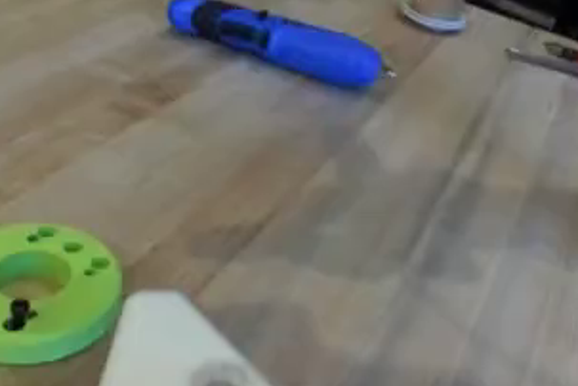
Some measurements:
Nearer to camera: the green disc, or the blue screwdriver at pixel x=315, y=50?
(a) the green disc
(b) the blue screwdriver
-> (a)
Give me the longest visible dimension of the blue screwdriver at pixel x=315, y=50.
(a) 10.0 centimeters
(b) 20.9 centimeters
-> (b)
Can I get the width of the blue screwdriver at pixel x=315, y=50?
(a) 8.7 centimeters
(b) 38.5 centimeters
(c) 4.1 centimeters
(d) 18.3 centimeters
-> (c)
